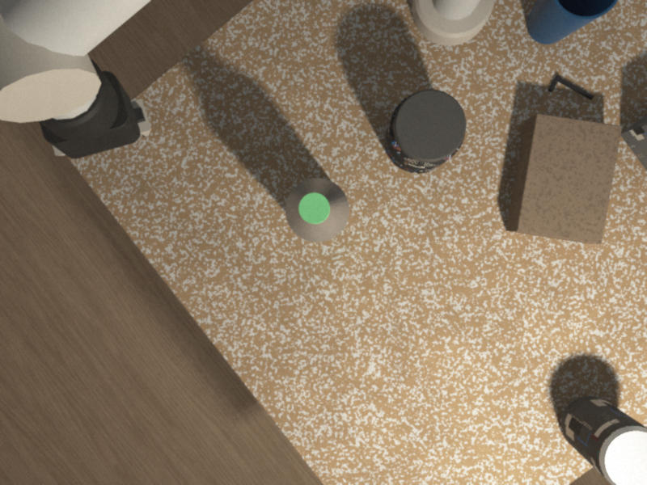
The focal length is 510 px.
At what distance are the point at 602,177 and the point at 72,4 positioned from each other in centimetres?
58.0

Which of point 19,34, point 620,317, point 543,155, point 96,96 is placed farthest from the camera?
point 620,317

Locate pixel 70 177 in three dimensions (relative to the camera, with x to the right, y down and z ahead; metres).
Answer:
(-0.815, -0.210, 1.641)

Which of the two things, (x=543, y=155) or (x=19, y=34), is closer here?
(x=19, y=34)

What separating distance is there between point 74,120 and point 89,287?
1.365m

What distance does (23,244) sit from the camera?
165.4 cm

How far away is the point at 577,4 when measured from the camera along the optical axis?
24.48 inches

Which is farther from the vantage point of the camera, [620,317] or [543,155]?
[620,317]

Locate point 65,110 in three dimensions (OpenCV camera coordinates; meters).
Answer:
(-0.196, -0.101, 0.388)

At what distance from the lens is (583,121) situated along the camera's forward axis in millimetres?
612

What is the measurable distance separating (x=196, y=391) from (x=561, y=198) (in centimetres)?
135.3

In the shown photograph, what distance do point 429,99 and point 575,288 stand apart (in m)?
0.320

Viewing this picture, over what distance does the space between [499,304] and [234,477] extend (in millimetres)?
1298

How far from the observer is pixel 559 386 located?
0.666 m

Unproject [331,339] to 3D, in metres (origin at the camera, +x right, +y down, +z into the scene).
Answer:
(0.010, 0.130, 0.677)

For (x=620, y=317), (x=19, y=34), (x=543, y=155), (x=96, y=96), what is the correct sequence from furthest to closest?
1. (x=620, y=317)
2. (x=543, y=155)
3. (x=96, y=96)
4. (x=19, y=34)

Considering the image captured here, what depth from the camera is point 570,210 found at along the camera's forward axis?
0.616m

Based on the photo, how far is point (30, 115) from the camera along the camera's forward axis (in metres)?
0.370

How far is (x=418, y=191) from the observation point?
66.7 centimetres

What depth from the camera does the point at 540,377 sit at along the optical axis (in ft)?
2.187

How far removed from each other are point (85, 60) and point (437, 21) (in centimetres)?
43.5

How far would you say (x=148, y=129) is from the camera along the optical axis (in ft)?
1.739
